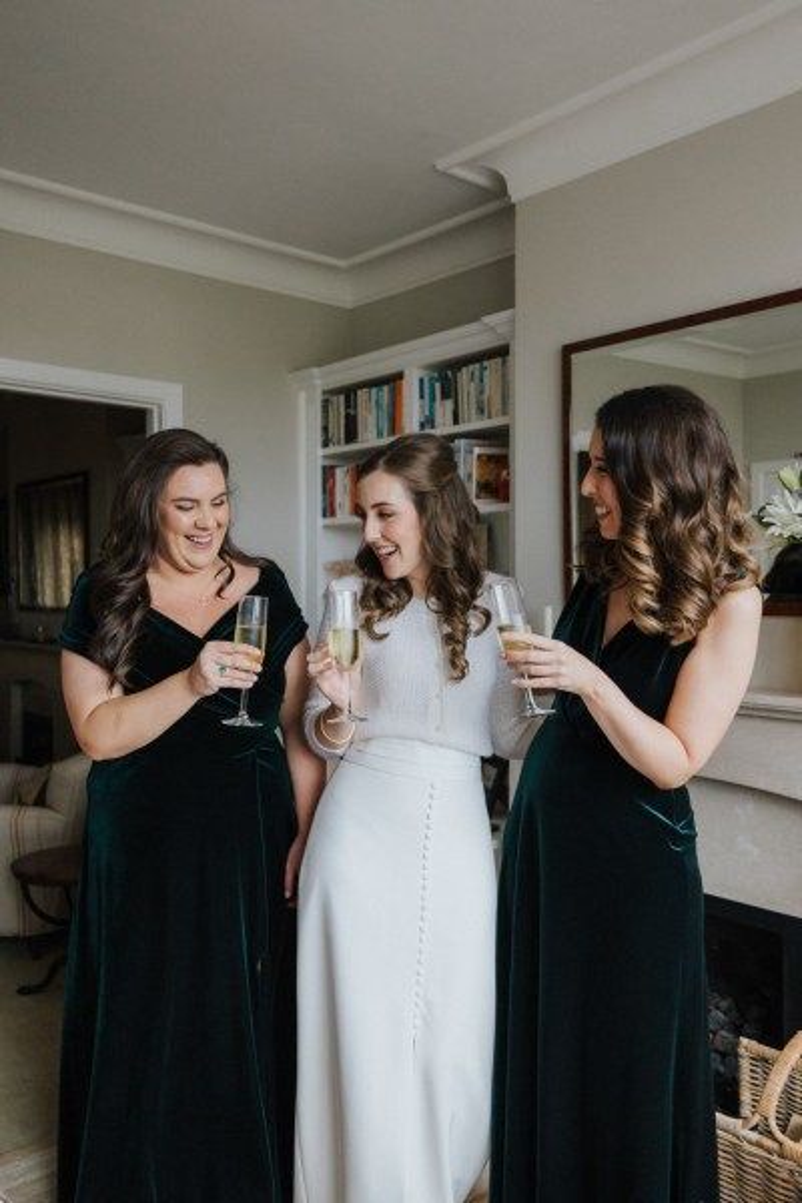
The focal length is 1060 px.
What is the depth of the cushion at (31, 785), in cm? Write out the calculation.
Opposite edges: (33, 767), (33, 806)
True size ≈ 16.1 cm
Size in the image = 806 - 767 = 39 px
Distance = focal length × true size / size in the image = 1060 × 16.1 / 39 = 437.6 cm
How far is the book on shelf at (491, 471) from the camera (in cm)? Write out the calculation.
Opposite edges: (492, 447), (492, 501)
True size ≈ 21.0 cm
Size in the image = 501 - 447 = 54 px
Distance = focal length × true size / size in the image = 1060 × 21.0 / 54 = 412.2 cm
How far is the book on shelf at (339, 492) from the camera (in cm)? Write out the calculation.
Opposite edges: (337, 465), (336, 519)
True size ≈ 25.1 cm
Size in the image = √((337 - 336)² + (519 - 465)²) = 54 px
Distance = focal length × true size / size in the image = 1060 × 25.1 / 54 = 492.7 cm
